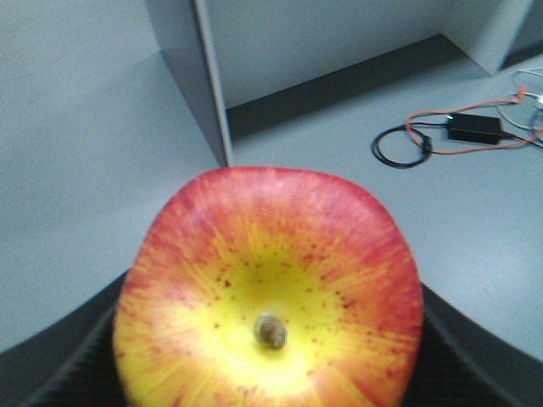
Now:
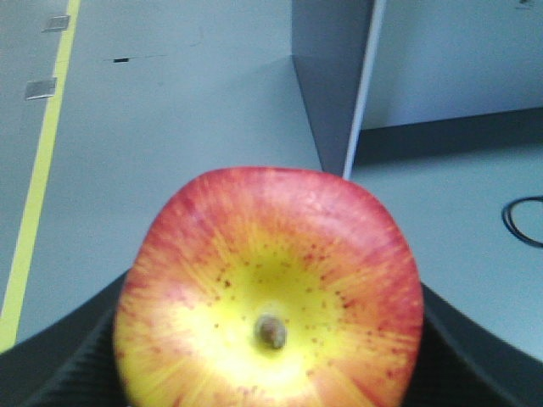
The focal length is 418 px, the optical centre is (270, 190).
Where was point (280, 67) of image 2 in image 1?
[151, 63]
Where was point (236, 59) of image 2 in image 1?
[105, 64]
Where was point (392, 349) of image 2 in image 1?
moved
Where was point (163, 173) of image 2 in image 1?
[52, 188]
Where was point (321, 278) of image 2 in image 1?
moved
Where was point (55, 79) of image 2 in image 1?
out of view
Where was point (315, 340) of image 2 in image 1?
moved
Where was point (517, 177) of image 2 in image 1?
[379, 115]
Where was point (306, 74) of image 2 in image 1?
[174, 62]
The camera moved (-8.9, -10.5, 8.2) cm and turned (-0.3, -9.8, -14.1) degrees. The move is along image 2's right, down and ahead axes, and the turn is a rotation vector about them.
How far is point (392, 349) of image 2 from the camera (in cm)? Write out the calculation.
Same point in image 1: it moved, so can't triangulate
Estimated depth ~ 8.4 cm
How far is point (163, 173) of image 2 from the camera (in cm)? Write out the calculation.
Same point in image 1: (52, 188)
Lens distortion: small
Without the rotation = (52, 188) rotated by (0.3, 9.8, 14.1) degrees = (142, 145)
Disparity in y = 145 - 173 = -28 px
Pixels from centre = 145 - 190 = -45 px
Depth = (focal length * move down - pixels from centre * move ahead) / disparity = (418 * (-10.5) - (-45) * 8.2) / (-28) = (-4389 - (-369)) / (-28) = -4020 / (-28) = 143.6 cm
